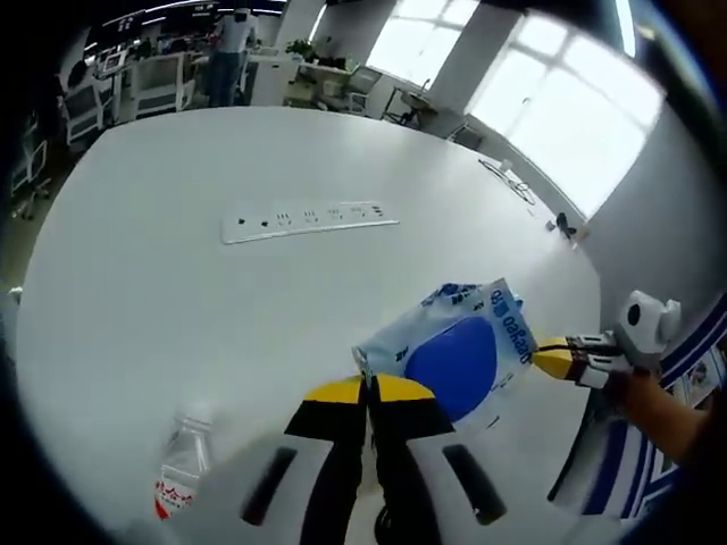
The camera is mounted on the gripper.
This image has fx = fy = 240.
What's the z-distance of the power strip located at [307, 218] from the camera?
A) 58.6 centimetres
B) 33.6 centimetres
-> B
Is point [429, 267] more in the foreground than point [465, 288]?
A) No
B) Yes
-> A
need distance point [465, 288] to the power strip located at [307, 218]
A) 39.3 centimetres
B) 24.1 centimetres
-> B
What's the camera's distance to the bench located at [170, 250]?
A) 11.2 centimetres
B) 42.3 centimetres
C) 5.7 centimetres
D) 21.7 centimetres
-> D
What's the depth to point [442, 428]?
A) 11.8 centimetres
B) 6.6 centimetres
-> B
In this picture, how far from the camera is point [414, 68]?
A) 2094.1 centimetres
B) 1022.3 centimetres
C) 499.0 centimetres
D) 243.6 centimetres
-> D
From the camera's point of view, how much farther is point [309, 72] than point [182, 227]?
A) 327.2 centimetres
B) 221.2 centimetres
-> A
